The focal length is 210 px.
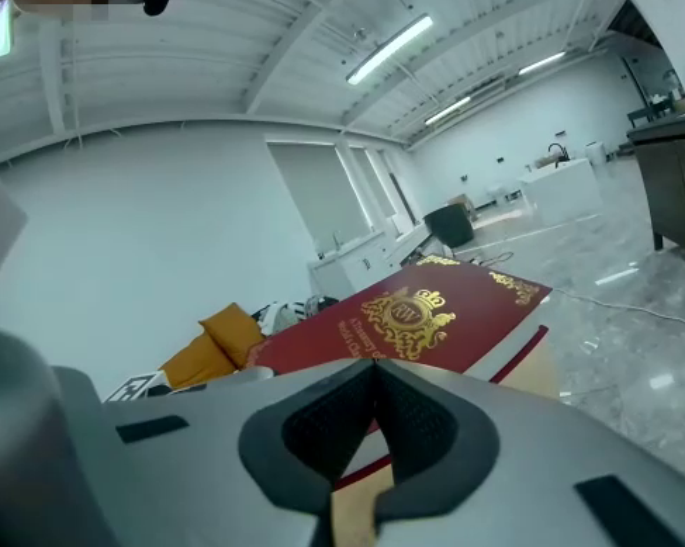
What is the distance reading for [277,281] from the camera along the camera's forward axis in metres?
2.029

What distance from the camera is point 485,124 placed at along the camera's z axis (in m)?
3.238

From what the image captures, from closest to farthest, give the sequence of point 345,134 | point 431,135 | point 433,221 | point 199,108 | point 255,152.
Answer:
point 199,108 → point 255,152 → point 433,221 → point 345,134 → point 431,135

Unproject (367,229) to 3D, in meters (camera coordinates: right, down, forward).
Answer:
(0.391, -0.688, 3.275)

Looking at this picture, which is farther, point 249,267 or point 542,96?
point 542,96

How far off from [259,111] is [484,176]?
14.737 feet

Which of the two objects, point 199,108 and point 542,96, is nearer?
point 199,108

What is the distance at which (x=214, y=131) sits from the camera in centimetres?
182.0

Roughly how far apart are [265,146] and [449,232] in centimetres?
258.9

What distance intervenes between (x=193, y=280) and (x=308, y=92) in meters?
2.453

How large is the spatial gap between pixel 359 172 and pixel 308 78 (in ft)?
5.349

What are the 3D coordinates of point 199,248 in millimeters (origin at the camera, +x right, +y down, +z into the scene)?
(-1199, -186, 1632)

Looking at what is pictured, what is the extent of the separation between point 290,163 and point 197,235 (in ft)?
4.988

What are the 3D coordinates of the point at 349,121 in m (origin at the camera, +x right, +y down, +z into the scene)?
(0.045, -2.418, 2.907)

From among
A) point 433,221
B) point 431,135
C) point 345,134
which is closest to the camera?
point 433,221

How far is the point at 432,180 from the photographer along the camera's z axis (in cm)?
443.2

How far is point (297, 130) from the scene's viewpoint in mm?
2575

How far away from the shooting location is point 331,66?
178.3cm

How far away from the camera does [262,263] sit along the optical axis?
1.971m

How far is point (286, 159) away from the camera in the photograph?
250.9 cm

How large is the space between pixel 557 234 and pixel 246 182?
3090 mm

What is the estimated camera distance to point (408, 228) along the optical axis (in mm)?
4107

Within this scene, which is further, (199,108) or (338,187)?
(338,187)
